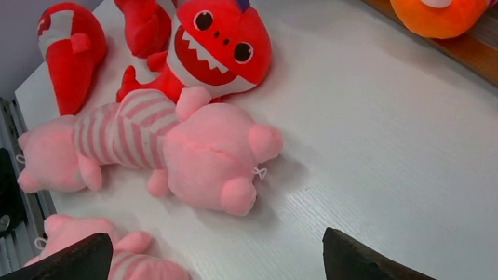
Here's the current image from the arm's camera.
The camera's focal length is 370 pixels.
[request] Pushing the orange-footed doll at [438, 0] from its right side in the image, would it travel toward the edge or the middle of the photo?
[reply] The middle.
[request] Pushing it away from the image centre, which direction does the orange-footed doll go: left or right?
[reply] Right.
